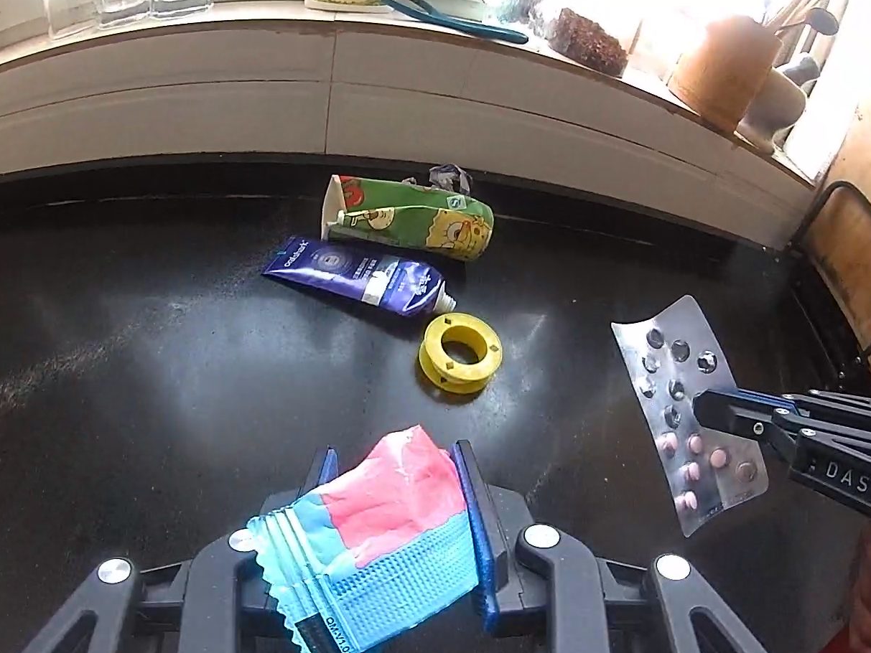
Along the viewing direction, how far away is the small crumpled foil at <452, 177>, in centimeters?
Roughly 37 centimeters.
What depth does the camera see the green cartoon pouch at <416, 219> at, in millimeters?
Roughly 328 millimeters.
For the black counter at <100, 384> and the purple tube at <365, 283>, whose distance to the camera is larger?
The purple tube.
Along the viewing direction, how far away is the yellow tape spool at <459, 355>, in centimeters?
Roughly 31 centimeters.
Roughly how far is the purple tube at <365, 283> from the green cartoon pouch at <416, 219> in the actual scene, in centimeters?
Roughly 6 centimeters.
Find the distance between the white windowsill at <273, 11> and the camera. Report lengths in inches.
Roughly 11 inches.
